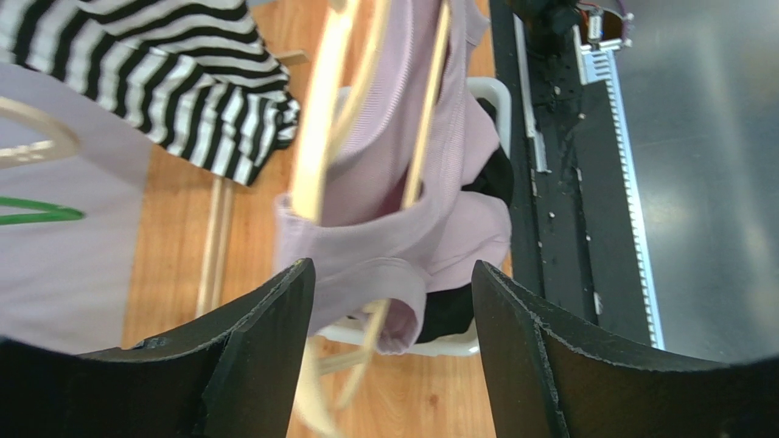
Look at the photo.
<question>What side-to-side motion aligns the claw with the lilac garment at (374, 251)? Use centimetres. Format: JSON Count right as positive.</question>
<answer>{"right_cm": -1.2}</answer>
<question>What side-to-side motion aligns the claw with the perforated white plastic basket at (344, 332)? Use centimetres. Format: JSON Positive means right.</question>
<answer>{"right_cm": -6.2}</answer>
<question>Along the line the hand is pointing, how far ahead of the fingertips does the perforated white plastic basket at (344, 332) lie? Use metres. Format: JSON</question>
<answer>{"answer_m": 0.125}</answer>
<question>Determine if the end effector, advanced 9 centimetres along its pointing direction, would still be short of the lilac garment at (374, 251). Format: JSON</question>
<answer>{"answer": false}</answer>
